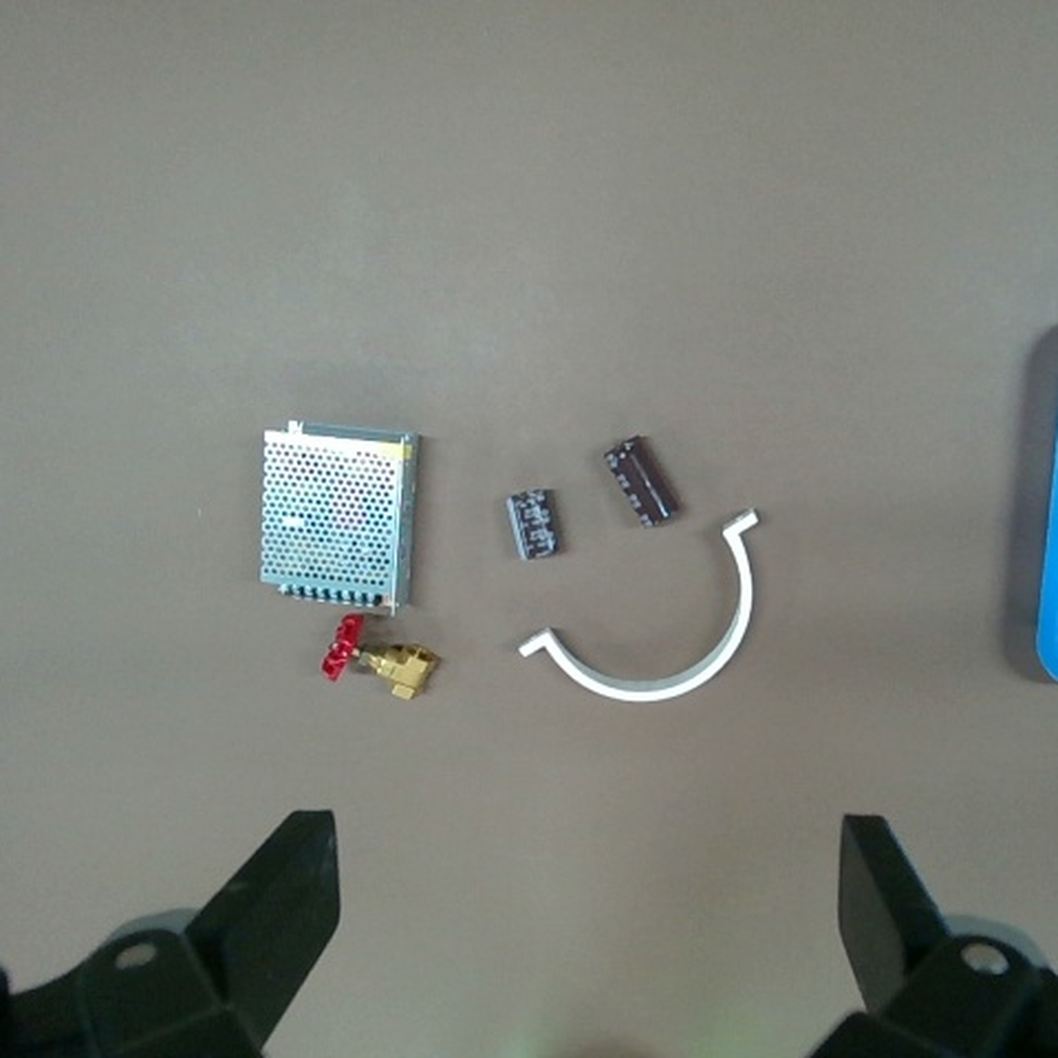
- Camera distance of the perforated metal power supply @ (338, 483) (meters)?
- 0.600 meters.
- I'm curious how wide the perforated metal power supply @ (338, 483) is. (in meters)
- 0.106 meters.
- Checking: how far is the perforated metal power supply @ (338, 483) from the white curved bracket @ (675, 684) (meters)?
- 0.282 meters.
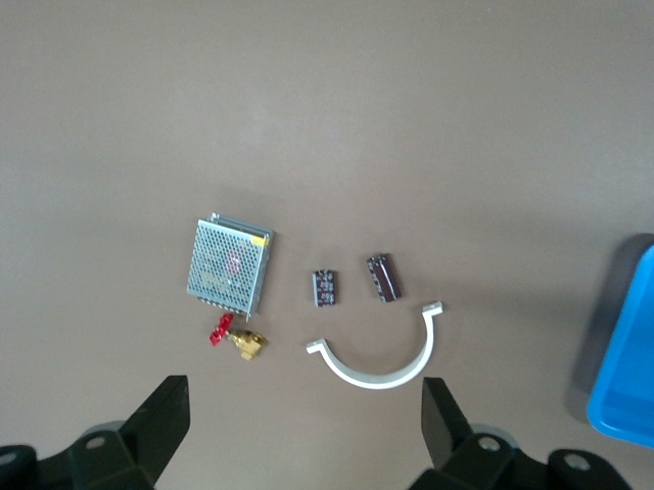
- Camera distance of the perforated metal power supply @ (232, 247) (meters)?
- 0.544 meters.
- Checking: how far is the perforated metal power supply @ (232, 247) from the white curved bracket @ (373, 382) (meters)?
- 0.275 meters.
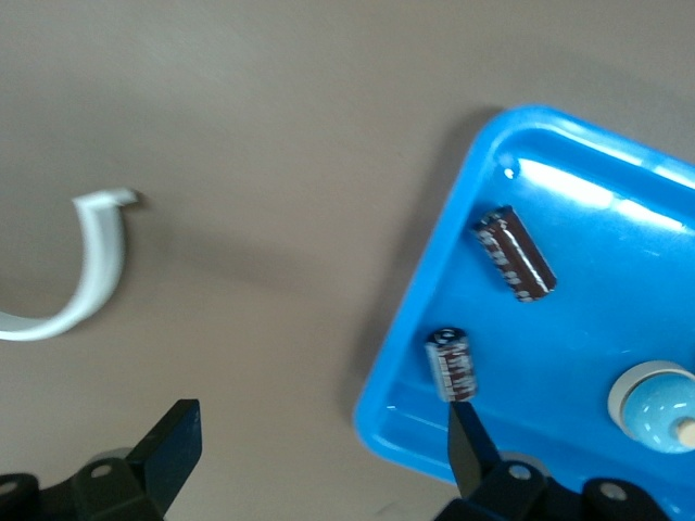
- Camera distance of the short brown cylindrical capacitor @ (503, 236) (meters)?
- 0.264 meters.
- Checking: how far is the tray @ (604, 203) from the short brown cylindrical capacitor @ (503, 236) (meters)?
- 0.082 meters.
